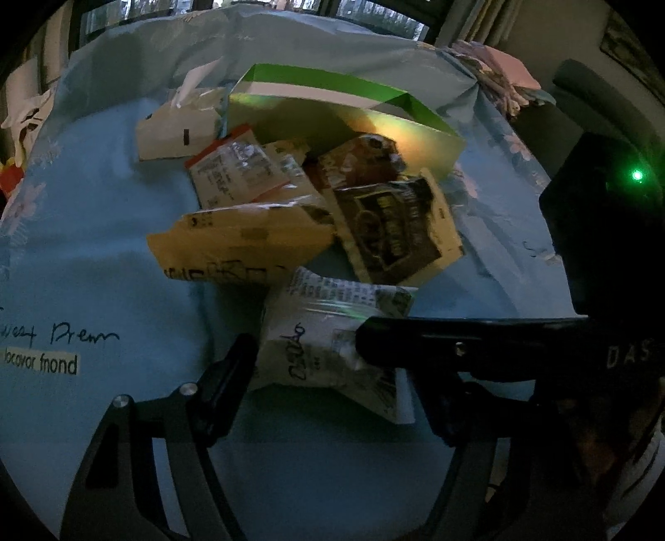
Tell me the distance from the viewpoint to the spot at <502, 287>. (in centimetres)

20.5 centimetres

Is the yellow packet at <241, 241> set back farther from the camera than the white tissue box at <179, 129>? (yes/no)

No

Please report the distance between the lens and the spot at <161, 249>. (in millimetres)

88 millimetres

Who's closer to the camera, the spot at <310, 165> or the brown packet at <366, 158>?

The brown packet at <366, 158>

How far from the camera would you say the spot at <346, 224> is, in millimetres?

165 millimetres

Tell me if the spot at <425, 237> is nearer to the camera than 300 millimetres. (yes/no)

Yes

